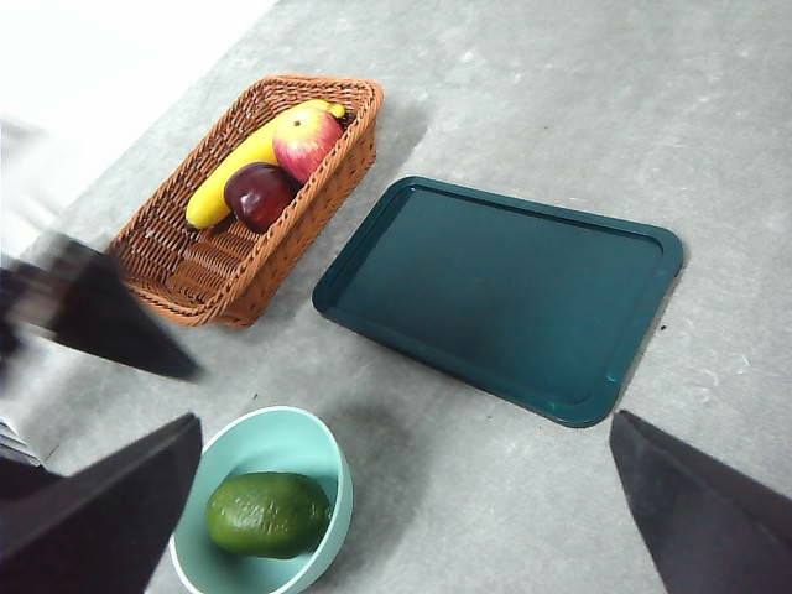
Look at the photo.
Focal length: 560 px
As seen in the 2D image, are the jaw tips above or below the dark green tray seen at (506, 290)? Below.
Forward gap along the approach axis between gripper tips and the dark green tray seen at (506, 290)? About 11.4 inches.
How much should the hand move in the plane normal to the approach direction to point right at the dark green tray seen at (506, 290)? Right by 3.0 inches / down by 3.0 inches.
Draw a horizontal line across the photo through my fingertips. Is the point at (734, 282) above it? Yes.
